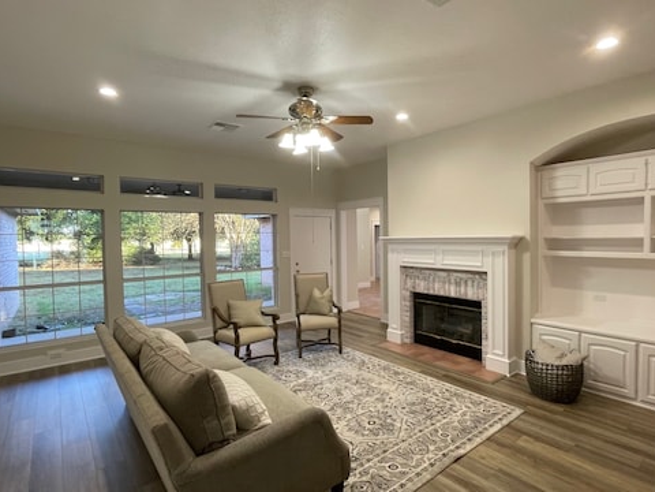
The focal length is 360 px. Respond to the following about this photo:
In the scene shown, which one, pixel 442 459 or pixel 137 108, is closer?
pixel 442 459

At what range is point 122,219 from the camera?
522 centimetres

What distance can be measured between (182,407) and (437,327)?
151 inches

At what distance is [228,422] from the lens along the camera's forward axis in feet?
5.76

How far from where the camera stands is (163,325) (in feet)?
18.2

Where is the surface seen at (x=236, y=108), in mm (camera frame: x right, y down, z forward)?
(-937, -1435, 3860)

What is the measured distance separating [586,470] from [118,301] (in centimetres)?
542

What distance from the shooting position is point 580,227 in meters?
3.77

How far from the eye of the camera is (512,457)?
2.45m

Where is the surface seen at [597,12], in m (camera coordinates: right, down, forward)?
(1.69, -1.45, 2.19)

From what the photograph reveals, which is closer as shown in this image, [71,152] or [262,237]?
[71,152]

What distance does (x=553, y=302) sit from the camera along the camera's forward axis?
3.96 metres

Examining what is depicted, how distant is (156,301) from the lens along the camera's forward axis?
556cm

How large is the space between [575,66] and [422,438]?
3194 mm

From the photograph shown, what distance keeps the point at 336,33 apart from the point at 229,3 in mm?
691

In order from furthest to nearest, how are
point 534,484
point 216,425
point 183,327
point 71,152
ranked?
point 183,327 > point 71,152 > point 534,484 > point 216,425

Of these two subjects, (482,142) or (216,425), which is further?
(482,142)

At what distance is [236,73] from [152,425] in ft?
8.61

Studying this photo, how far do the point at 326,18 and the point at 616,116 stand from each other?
2744 mm

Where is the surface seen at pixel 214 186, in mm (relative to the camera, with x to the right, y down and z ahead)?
(-1785, -952, 5932)

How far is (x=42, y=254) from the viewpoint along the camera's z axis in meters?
4.79

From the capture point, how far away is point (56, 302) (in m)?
4.86

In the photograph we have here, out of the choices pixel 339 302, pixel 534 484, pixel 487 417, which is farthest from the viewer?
pixel 339 302
